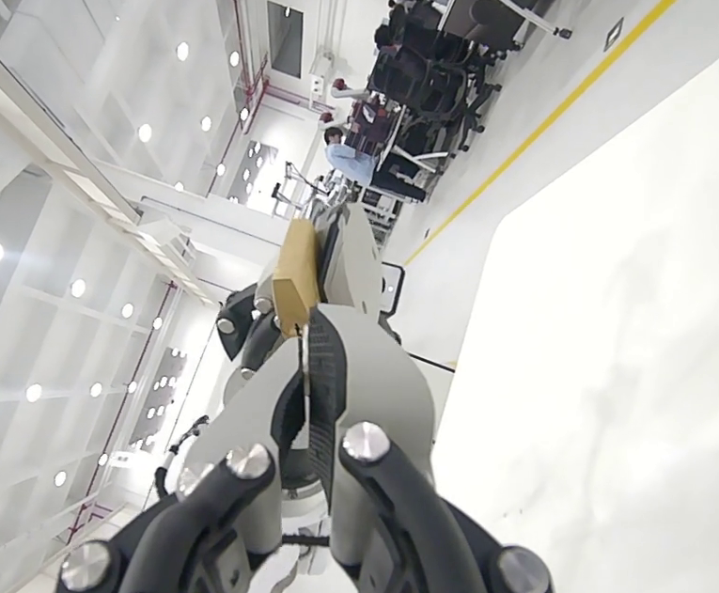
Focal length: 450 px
distance camera point (109,492) about 5.59 meters
Which of these is closer to the viewer: point (539,440) or point (695,9)? point (539,440)
2 meters — is point (384,78) closer than that to the camera? Reply YES or NO. NO
Is point (117,349) more in the foreground than point (324,66)? Reply YES or NO. YES
What is the distance between point (384,78) and point (695,9), measured point to point? about 2.39 meters
Give the 3D distance separating point (109,492) and point (572,65). about 6.70 meters
From the camera, how far is point (572,65)? about 2.39 meters
